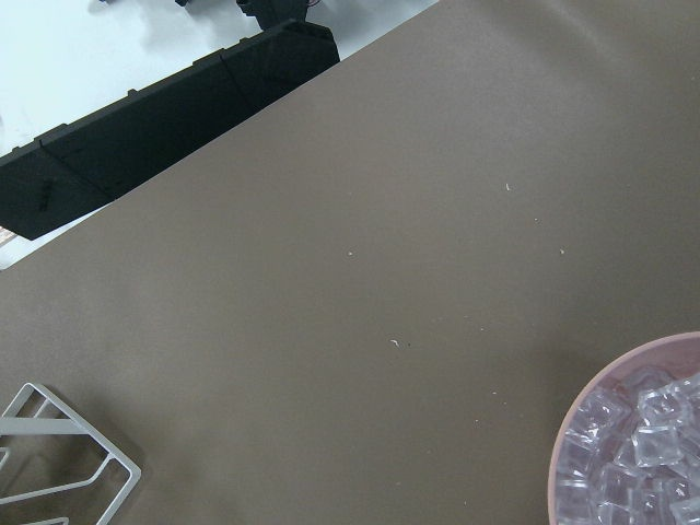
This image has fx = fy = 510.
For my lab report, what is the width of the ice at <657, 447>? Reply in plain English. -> 2.8 centimeters wide.
